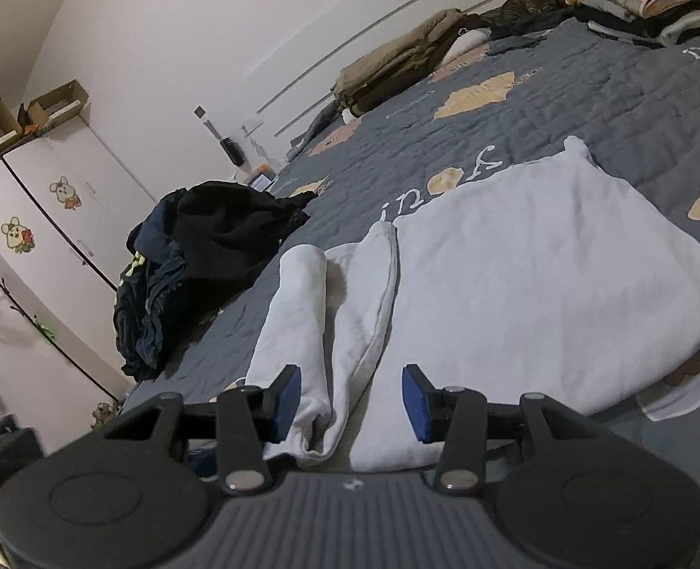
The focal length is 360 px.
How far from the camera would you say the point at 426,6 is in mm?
1251

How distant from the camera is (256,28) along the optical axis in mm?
1509

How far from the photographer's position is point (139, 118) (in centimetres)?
195.4

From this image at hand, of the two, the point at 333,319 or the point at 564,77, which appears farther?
the point at 564,77

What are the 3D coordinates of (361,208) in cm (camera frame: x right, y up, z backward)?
(1.9, 12.8, -60.7)

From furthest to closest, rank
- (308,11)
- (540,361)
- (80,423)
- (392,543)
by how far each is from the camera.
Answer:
(80,423)
(308,11)
(540,361)
(392,543)

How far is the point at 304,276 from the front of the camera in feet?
1.285

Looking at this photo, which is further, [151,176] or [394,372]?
[151,176]

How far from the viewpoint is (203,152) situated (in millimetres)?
2066

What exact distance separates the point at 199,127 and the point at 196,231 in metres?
1.627

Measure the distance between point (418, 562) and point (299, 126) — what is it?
197.7cm

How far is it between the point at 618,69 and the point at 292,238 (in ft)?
2.227

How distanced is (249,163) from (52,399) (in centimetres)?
197.9

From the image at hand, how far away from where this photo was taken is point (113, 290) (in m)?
1.889

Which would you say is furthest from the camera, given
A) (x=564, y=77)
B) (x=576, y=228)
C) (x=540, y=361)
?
(x=564, y=77)

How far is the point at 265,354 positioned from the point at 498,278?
0.224m

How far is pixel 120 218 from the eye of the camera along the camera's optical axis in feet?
6.818

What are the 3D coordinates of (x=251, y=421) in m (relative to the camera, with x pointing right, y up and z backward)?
(-0.023, -0.031, -0.078)

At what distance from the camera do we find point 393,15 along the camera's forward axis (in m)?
1.313

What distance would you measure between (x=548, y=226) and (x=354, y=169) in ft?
2.077

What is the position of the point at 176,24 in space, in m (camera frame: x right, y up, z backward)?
(-0.998, 1.493, -1.524)

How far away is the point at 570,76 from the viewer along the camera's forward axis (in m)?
0.471

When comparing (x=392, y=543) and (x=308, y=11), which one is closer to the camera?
(x=392, y=543)
